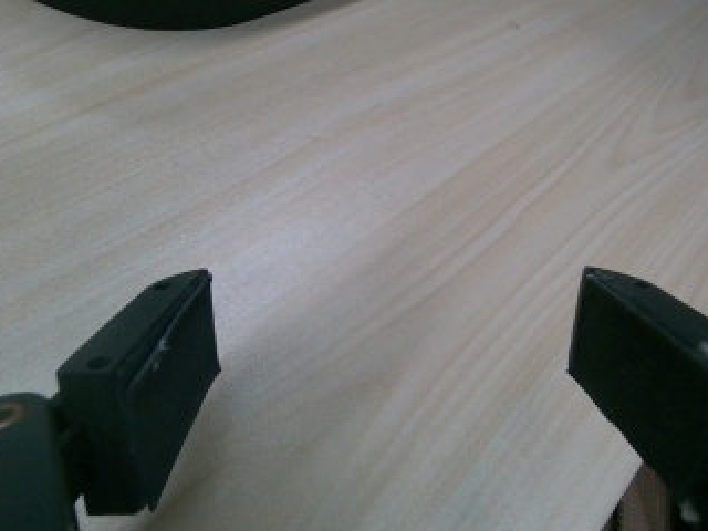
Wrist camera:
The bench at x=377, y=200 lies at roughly 163 mm from the camera.
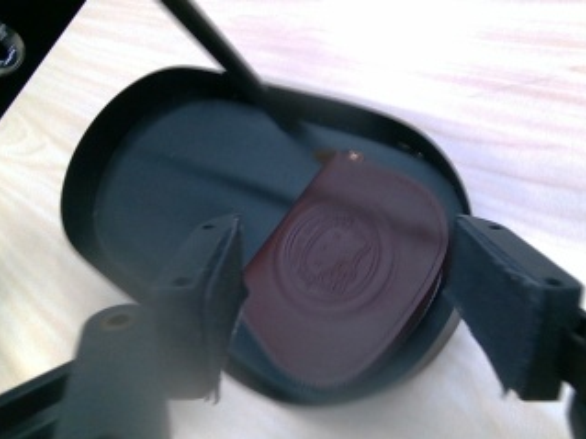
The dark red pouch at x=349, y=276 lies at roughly 182 mm from the camera.
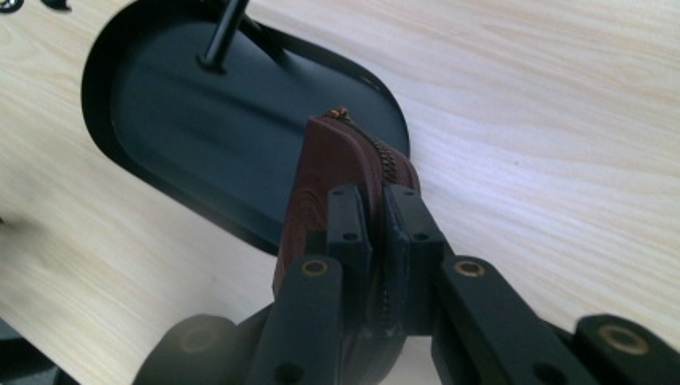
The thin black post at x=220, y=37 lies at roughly 208 mm from the camera.
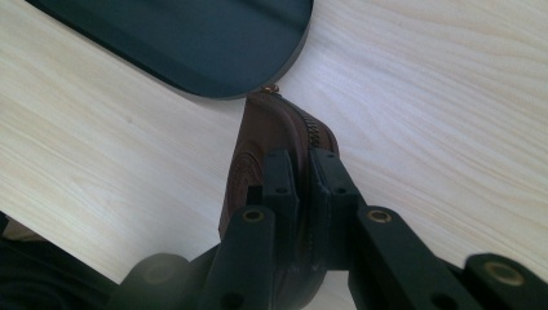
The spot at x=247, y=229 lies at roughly 66 mm from the camera.
